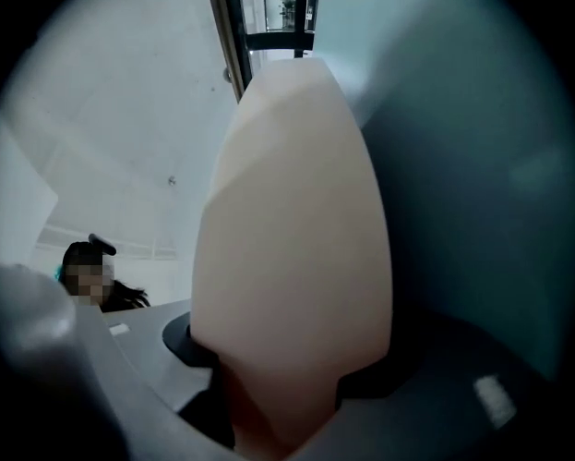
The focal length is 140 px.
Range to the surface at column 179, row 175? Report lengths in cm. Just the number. 220.3
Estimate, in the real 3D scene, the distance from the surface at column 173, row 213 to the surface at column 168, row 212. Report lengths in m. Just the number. 0.103
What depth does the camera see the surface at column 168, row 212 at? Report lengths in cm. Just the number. 213.9
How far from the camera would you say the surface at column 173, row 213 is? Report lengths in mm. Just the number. 2238
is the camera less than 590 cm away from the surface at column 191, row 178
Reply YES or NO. YES.
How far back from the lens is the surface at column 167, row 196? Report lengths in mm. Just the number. 2063
